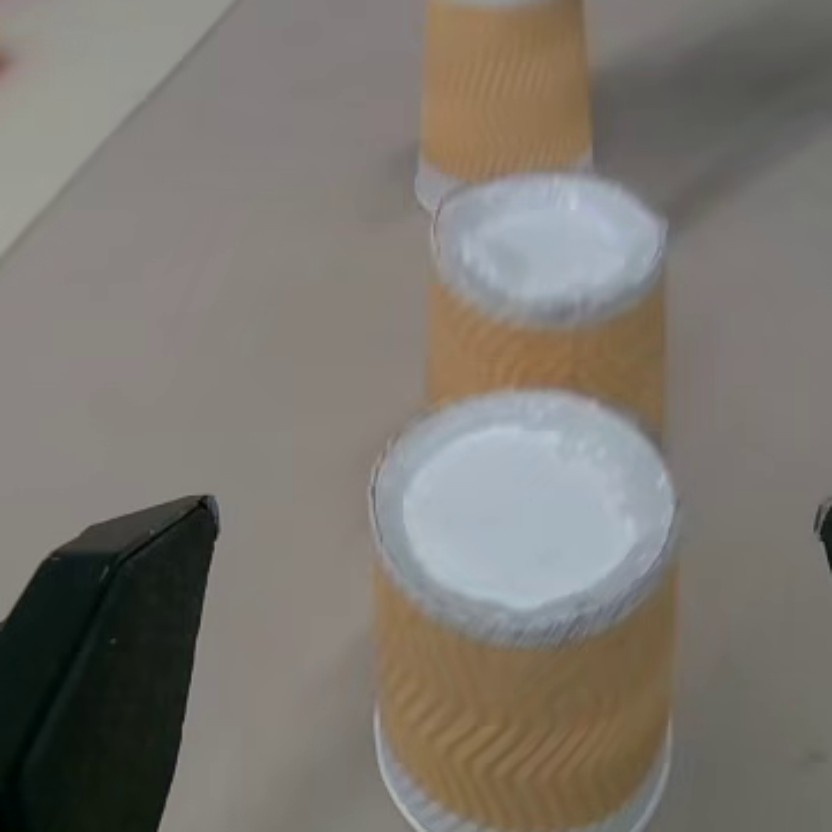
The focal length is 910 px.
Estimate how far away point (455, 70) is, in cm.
29.9
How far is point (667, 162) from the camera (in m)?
0.356
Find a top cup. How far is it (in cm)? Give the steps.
Location: (503, 88)
Endpoints: (421, 74), (587, 62)
Size in the image = √((587 - 421)² + (74 - 62)²) = 166 px
True size ≈ 5.7 cm
Depth = focal length × true size / size in the image = 910 × 5.7 / 166 = 31.2 cm
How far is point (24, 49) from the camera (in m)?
0.468
